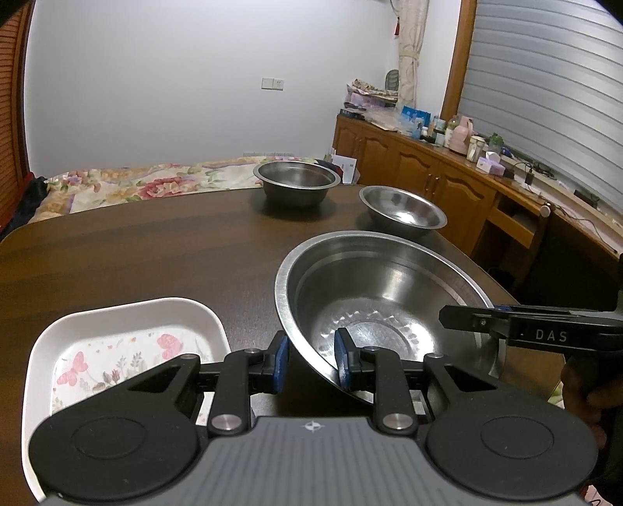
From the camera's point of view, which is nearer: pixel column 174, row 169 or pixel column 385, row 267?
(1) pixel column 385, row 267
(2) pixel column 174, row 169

(1) pixel column 385, row 267

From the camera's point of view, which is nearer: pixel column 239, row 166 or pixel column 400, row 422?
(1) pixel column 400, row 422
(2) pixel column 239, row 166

(1) pixel column 400, row 422

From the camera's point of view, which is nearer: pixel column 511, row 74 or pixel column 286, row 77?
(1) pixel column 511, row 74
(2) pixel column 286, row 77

(1) pixel column 511, row 74

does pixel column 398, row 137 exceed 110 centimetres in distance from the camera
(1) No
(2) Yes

(2) Yes

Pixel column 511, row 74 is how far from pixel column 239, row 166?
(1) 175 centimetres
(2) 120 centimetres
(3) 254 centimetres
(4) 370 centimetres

(1) 175 centimetres

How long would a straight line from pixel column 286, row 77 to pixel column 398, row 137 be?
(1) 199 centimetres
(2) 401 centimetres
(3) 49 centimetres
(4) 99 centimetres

(4) 99 centimetres

